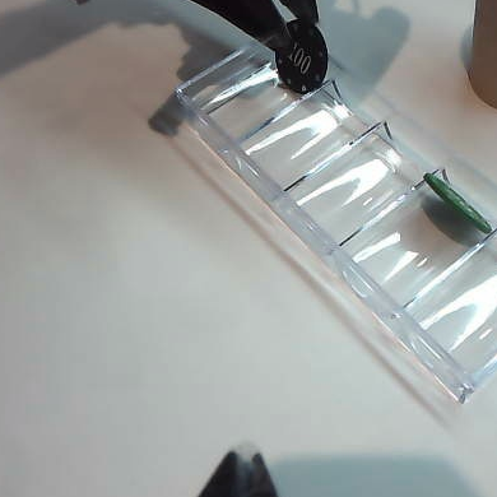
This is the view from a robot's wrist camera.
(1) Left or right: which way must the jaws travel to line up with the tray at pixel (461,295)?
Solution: right
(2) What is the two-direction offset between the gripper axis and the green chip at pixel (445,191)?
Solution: 7.3 cm right, 4.2 cm down
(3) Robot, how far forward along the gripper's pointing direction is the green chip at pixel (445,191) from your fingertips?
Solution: 17.3 cm
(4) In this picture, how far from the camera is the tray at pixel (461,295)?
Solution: 26.1 cm
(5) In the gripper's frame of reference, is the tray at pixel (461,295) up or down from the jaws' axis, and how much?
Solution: 8.0 cm down
